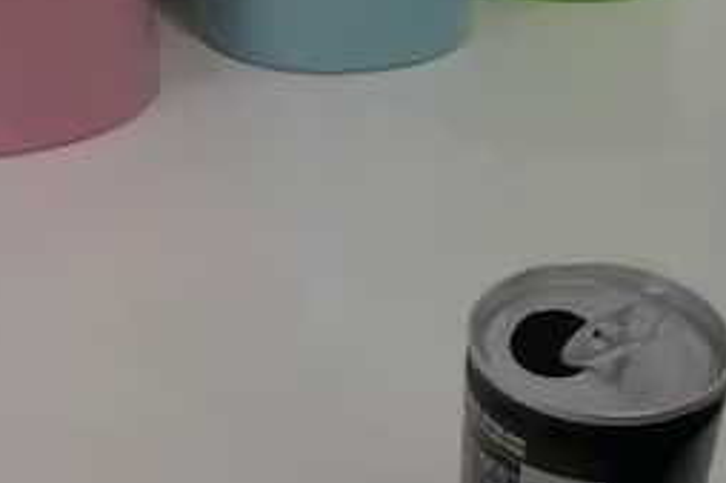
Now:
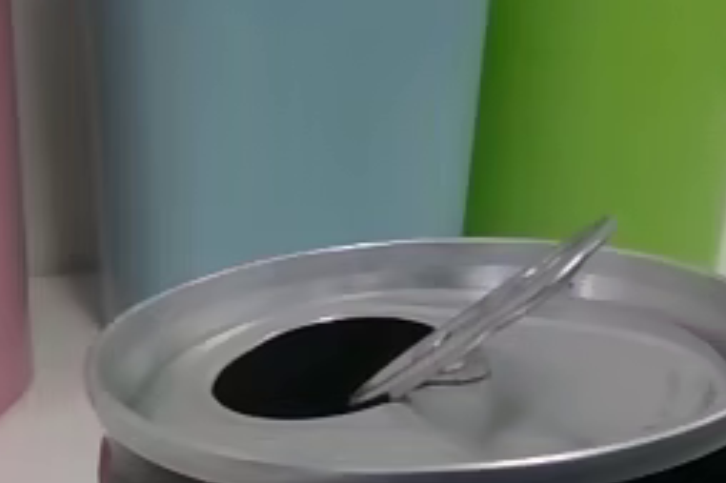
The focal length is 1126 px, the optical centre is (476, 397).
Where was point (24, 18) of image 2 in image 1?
out of view
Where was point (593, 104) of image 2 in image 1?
out of view
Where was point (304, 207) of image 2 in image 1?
out of view
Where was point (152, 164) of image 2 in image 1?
out of view
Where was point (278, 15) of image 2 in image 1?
out of view
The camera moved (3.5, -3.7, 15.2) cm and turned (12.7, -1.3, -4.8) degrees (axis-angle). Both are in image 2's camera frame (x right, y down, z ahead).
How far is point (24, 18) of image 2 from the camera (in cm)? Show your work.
In image 1: out of view, so can't triangulate
Depth ~ 47.3 cm
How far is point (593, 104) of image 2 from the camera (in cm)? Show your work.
In image 1: out of view, so can't triangulate
Depth ~ 48.5 cm
